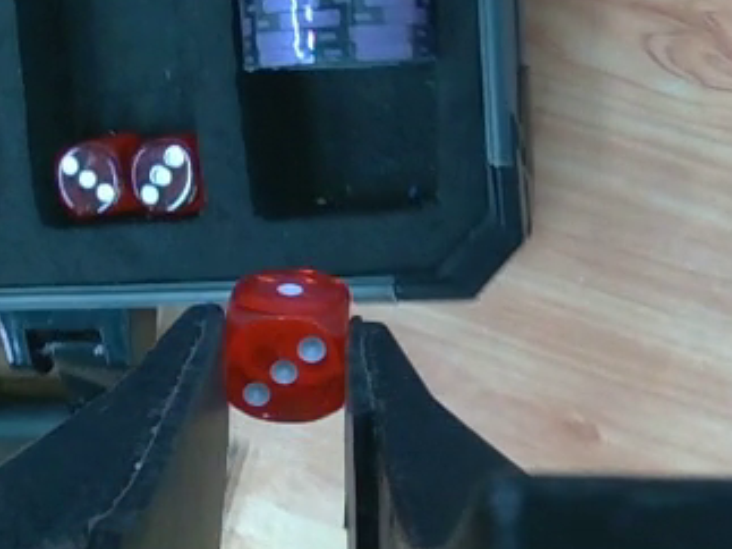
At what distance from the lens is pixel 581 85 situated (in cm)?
23.8

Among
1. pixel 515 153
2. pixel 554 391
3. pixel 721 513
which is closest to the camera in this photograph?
pixel 721 513

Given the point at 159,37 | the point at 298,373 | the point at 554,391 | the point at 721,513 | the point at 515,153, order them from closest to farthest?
1. the point at 721,513
2. the point at 298,373
3. the point at 515,153
4. the point at 159,37
5. the point at 554,391

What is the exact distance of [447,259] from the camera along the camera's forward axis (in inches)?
7.90

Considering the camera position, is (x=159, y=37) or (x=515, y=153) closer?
(x=515, y=153)

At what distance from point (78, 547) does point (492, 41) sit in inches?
5.63

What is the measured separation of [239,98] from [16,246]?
0.064 metres

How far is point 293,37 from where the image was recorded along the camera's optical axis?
0.600 feet

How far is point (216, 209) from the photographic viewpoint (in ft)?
0.686

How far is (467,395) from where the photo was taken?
258mm

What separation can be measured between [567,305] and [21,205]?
0.442 ft

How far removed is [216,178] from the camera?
20.8 centimetres

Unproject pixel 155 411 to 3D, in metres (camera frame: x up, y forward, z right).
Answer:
(-0.014, 0.102, -0.022)

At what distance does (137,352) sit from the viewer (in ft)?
0.753

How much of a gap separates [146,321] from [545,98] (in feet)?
0.364

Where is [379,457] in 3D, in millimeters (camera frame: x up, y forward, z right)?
(-16, 90, 1)

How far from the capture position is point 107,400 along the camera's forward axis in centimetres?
10.3

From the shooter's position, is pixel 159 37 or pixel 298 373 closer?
pixel 298 373

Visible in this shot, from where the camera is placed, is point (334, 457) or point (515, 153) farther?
point (334, 457)

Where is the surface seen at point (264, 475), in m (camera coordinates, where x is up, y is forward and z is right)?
(-0.056, 0.276, -0.029)

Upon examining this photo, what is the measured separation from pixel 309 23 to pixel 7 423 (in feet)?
0.493

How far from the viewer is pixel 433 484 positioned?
82 millimetres

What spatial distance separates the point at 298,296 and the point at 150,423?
0.049m
